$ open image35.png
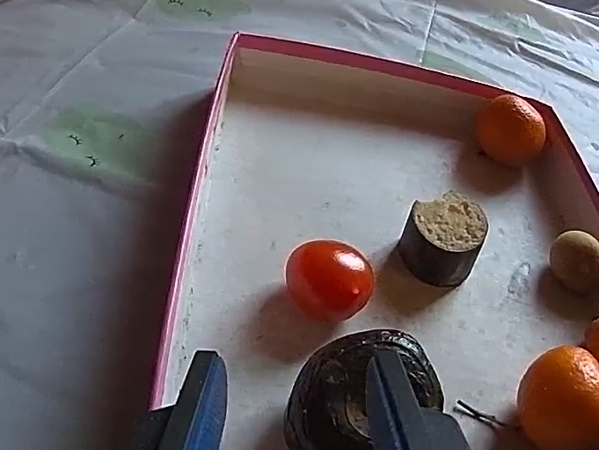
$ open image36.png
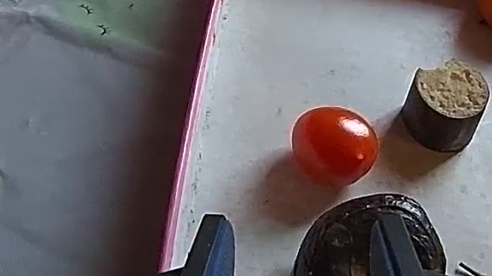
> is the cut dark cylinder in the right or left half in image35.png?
right
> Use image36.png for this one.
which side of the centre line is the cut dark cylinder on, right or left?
right
